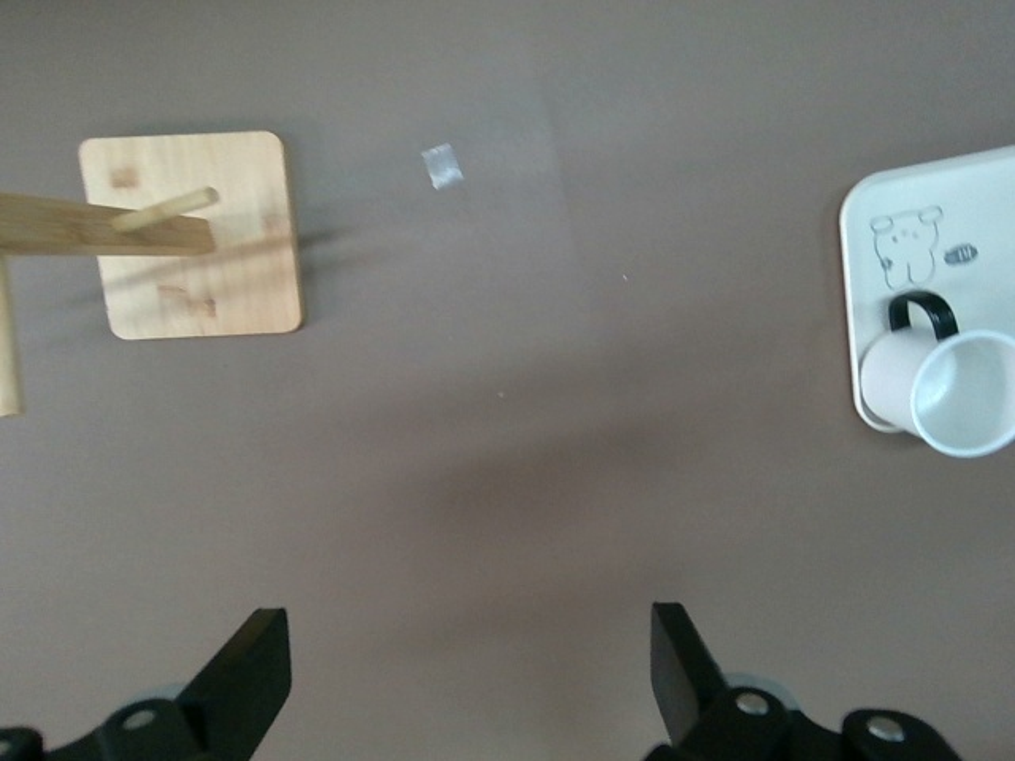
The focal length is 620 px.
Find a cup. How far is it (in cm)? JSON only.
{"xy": [939, 384], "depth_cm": 53.2}
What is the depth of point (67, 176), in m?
0.489
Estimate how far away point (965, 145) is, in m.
0.492
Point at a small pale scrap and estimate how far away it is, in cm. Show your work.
Location: (441, 165)
Endpoints: (436, 148), (449, 185)
Apparent size = √((449 - 436)² + (185 - 148)²) = 39 px
True size ≈ 3.1 cm
Depth = focal length × true size / apparent size = 620 × 3.1 / 39 = 49.3 cm
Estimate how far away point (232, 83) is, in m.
0.476
